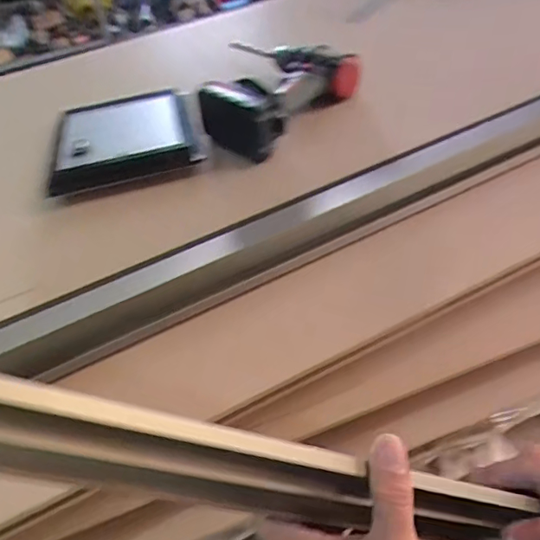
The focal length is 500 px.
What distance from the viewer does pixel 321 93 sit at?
68.5 cm

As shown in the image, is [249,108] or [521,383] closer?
[521,383]

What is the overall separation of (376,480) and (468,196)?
35.6 centimetres

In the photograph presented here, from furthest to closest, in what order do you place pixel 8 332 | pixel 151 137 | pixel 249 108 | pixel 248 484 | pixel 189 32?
pixel 189 32 → pixel 151 137 → pixel 249 108 → pixel 8 332 → pixel 248 484

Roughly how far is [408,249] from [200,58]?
48.7 cm

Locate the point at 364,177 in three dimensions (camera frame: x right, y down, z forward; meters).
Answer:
(0.109, -0.106, 0.572)

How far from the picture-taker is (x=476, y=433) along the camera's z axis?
0.55m

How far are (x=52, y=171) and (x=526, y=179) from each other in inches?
21.91

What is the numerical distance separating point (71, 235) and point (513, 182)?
52.3 cm

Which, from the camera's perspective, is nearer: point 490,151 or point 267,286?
point 267,286

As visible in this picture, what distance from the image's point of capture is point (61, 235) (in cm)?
60.9

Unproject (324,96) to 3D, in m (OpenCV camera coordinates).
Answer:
(0.076, -0.240, 0.689)

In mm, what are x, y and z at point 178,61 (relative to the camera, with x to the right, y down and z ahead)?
(-158, -361, 858)

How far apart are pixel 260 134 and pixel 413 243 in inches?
8.53

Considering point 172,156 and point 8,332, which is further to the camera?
point 172,156

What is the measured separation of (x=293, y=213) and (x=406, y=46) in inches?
7.30

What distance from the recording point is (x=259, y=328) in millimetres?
467

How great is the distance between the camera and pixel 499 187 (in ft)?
1.82

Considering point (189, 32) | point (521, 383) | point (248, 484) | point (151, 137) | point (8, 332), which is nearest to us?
point (248, 484)

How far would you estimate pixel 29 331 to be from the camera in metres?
0.48

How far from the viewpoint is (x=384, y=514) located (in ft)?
0.95

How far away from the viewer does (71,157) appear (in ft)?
2.02

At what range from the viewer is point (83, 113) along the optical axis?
720 millimetres
